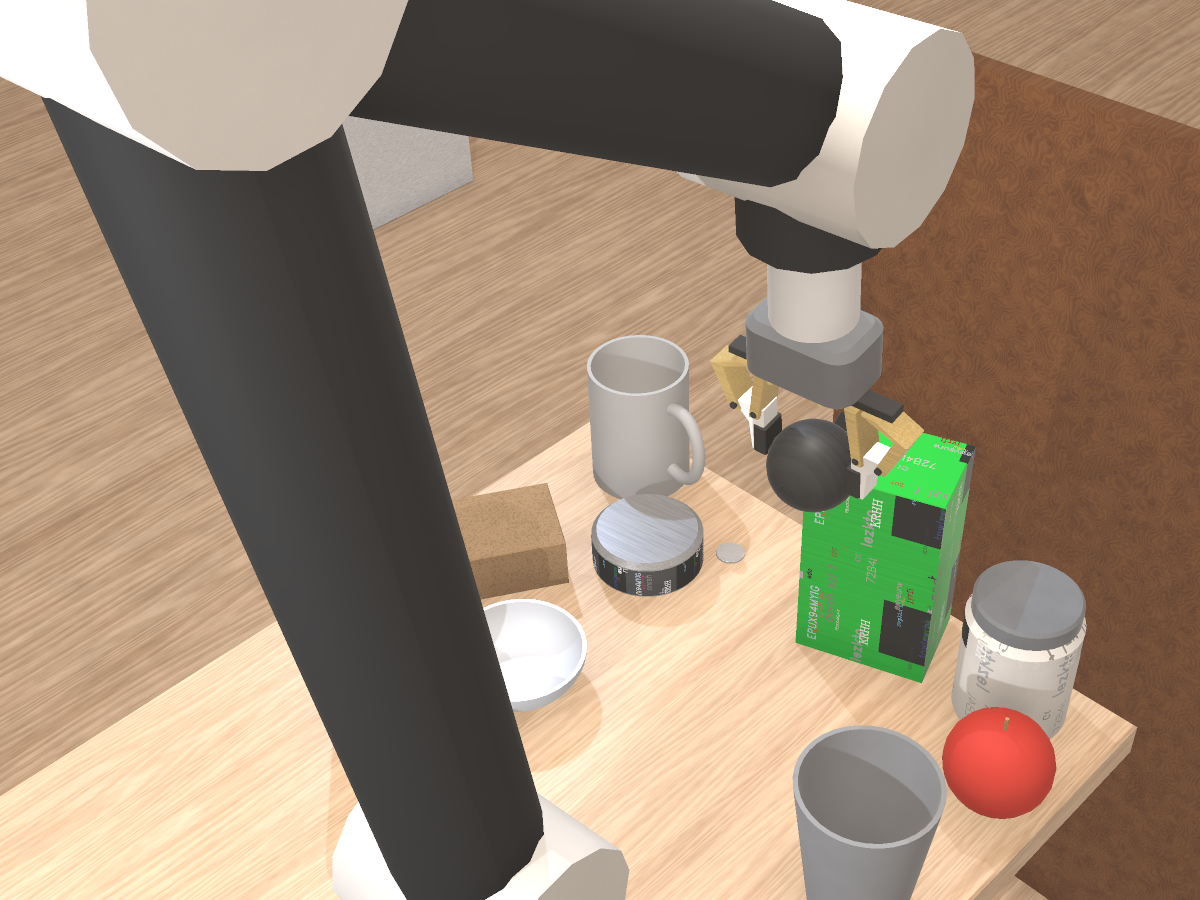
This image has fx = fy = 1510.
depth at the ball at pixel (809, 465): 34.8 inches.
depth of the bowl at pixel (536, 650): 42.9 inches.
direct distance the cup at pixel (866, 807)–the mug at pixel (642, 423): 14.4 inches.
